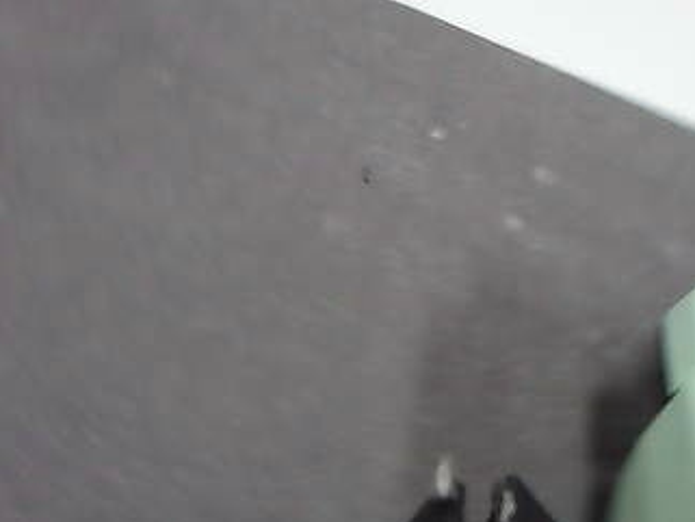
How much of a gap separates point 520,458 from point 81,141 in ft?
0.697

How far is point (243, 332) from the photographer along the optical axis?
34.2 centimetres

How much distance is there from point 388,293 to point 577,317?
0.091 metres

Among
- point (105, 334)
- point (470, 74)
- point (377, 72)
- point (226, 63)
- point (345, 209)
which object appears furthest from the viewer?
point (470, 74)

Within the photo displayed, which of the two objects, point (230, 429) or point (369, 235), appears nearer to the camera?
point (230, 429)

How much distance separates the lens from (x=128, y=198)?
1.263 ft

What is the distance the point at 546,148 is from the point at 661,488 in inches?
12.96

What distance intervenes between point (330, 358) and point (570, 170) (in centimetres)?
26.5

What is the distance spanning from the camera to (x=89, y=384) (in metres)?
0.301

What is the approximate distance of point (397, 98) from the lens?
0.554 meters

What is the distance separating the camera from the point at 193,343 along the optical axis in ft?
1.081

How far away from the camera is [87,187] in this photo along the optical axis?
383 mm

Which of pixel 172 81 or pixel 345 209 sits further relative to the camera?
pixel 172 81

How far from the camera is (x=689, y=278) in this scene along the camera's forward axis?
0.493m

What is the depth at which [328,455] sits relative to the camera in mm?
306

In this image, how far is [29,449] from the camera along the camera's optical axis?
275mm

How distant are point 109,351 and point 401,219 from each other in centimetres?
16.6

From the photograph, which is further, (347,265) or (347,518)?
(347,265)

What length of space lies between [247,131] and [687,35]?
0.370 metres

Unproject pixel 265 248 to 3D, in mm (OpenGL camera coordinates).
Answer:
(-31, 5, -388)

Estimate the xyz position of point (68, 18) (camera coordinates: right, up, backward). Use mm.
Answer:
(-130, 115, -493)

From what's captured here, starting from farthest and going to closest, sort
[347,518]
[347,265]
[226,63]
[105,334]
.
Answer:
[226,63]
[347,265]
[105,334]
[347,518]

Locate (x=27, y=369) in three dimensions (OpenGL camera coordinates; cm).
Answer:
(-9.1, -3.1, -29.9)
